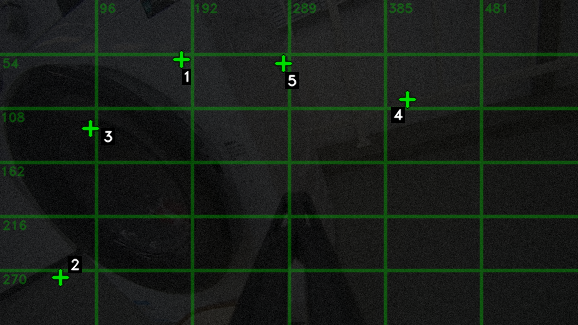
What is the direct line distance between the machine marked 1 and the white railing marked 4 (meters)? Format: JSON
{"answer_m": 1.138}
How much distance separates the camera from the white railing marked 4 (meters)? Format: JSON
{"answer_m": 1.132}
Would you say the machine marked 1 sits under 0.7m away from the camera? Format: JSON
{"answer": true}
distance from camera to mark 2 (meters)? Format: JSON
{"answer_m": 1.266}
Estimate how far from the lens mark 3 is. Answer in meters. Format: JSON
{"answer_m": 0.419}
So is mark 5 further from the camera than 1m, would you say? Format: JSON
{"answer": false}
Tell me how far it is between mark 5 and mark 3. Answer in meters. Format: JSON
{"answer_m": 0.465}
